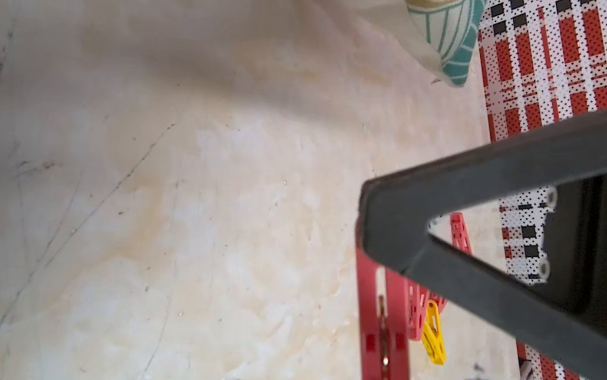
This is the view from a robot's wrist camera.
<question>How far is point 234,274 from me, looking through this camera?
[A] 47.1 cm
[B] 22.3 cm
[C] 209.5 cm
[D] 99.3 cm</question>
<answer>[B]</answer>
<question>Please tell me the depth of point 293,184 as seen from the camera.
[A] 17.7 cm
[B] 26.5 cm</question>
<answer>[B]</answer>
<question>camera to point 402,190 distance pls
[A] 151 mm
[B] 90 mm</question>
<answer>[B]</answer>
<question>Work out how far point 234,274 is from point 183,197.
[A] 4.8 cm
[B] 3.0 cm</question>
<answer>[A]</answer>
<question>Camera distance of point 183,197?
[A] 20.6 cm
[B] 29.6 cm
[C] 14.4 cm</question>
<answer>[A]</answer>
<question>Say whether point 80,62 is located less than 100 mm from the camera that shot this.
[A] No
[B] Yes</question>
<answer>[A]</answer>
